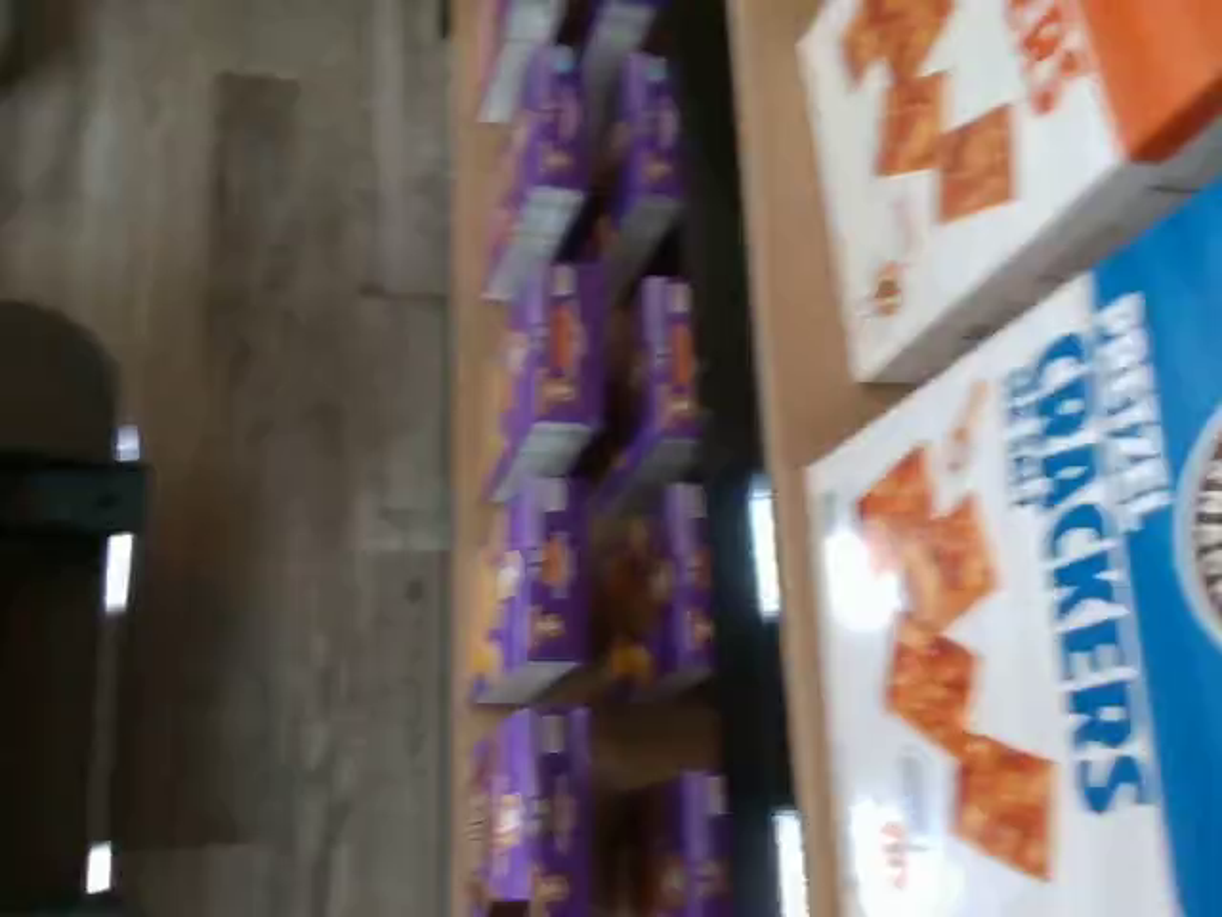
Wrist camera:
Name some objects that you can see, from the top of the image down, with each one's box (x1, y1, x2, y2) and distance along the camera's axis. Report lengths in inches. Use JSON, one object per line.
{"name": "orange white cracker box", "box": [798, 0, 1222, 382], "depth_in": 13.1}
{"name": "purple snack box", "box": [485, 44, 590, 302], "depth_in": 37.2}
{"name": "purple snack box", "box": [605, 53, 684, 302], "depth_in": 38.7}
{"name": "blue pretzel cracker box", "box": [808, 185, 1222, 917], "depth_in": 10.6}
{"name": "purple snack box", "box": [485, 264, 603, 502], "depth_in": 35.0}
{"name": "purple snack box", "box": [596, 277, 701, 512], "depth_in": 35.7}
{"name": "purple snack box", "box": [477, 478, 590, 705], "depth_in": 32.0}
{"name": "purple snack box", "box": [651, 483, 714, 692], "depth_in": 33.5}
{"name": "purple snack box", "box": [491, 709, 592, 917], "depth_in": 30.6}
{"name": "purple snack box", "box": [645, 772, 731, 917], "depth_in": 31.7}

